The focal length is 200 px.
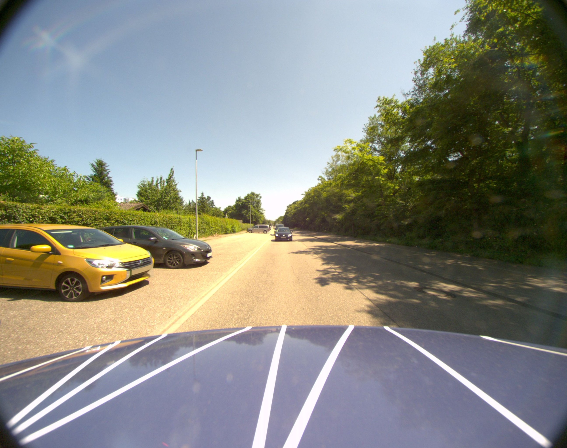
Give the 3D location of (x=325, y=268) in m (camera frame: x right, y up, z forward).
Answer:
(1.69, -1.76, 8.29)

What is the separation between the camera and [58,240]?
4403mm

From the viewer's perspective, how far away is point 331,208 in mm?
36081

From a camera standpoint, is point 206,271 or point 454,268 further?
point 454,268

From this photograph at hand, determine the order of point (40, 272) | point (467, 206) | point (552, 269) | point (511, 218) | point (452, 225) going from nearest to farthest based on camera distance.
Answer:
point (40, 272), point (552, 269), point (511, 218), point (467, 206), point (452, 225)

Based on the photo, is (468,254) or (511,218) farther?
(468,254)

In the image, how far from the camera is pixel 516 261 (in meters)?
8.07

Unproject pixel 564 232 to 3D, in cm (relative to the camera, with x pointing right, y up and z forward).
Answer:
(1026, -22, 729)

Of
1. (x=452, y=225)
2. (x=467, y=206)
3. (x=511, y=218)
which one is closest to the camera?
(x=511, y=218)

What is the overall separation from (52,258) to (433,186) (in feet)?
52.5

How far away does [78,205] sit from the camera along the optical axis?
34.6 ft

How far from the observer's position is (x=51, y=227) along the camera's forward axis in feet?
26.6

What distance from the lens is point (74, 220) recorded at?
27.3ft

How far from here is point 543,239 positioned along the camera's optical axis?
7949 millimetres

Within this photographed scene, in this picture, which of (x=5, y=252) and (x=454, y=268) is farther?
(x=454, y=268)

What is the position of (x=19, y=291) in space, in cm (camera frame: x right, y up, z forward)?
(-518, -127, 389)

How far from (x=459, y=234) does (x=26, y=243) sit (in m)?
18.8

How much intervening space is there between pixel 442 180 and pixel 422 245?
4.45m

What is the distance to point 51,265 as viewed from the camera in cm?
386

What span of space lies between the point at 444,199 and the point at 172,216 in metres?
19.5

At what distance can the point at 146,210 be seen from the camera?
1749cm

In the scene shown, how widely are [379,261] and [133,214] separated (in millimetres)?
14178

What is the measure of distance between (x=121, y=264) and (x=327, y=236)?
3118 centimetres
